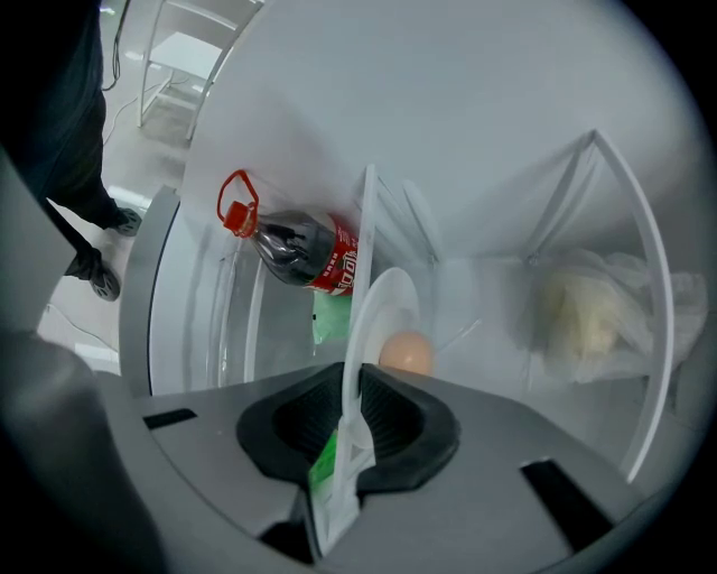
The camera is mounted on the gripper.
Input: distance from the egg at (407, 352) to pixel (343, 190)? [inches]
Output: Somewhere around 7.0 inches.
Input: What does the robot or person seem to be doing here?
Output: Moving a plate into or out of the fridge
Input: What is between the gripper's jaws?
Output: The edge of a white plate
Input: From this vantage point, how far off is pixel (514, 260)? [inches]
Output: Estimated at 10.6 inches.
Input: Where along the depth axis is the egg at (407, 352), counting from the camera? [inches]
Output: That's 5.2 inches.
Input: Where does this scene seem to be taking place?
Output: Inside an open refrigerator
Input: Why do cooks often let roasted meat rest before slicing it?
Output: Resting helps the meat hold on to its juices when it is cut.
